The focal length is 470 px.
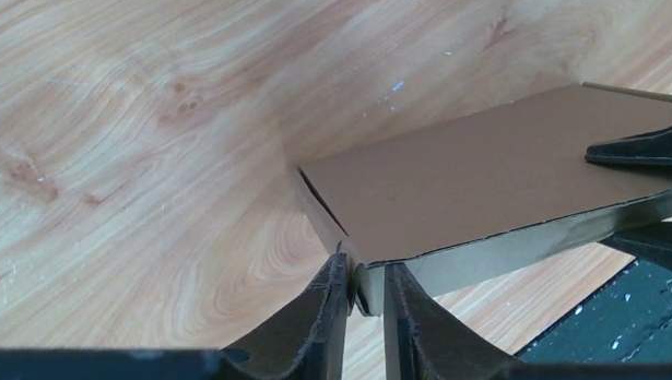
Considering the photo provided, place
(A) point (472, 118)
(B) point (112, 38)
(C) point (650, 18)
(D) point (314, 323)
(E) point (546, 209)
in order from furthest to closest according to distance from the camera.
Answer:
(C) point (650, 18), (A) point (472, 118), (B) point (112, 38), (E) point (546, 209), (D) point (314, 323)

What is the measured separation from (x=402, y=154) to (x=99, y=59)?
0.17 metres

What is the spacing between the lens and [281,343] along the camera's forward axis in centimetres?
8.0

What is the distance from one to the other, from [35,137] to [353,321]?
0.21 metres

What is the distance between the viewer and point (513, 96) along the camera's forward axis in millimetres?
303

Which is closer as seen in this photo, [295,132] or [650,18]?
[295,132]

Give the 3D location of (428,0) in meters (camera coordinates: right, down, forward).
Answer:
(0.056, -0.113, 0.284)

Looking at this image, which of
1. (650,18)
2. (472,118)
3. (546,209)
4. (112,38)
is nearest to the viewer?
(546,209)

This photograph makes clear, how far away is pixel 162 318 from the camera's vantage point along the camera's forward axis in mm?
286

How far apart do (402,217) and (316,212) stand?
0.04 metres

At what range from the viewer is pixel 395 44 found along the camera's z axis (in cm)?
28.4

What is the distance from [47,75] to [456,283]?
0.756 ft

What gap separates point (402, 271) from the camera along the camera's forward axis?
0.13m

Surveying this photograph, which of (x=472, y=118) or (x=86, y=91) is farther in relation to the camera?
(x=472, y=118)

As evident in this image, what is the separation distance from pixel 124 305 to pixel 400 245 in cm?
19.6

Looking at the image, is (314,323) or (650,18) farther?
(650,18)

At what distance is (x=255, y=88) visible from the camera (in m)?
0.27

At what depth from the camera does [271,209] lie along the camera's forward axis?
28.7 cm

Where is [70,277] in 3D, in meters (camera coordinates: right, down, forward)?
(-0.149, 0.050, 0.273)

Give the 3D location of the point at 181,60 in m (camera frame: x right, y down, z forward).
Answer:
(-0.083, -0.070, 0.265)

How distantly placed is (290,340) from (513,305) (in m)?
0.29

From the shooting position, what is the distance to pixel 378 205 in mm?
193

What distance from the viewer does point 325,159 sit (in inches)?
11.09
